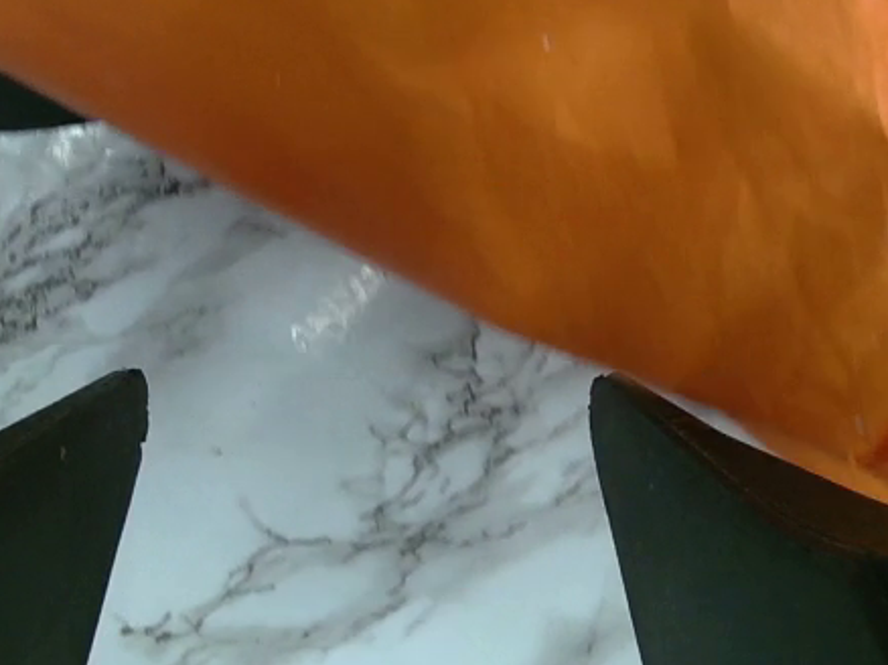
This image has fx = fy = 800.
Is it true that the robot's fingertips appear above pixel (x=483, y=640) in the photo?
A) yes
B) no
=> A
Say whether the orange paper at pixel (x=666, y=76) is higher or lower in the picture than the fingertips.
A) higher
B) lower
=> A
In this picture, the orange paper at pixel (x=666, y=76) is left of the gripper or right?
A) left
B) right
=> B
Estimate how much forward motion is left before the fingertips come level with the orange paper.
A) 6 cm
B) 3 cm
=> A
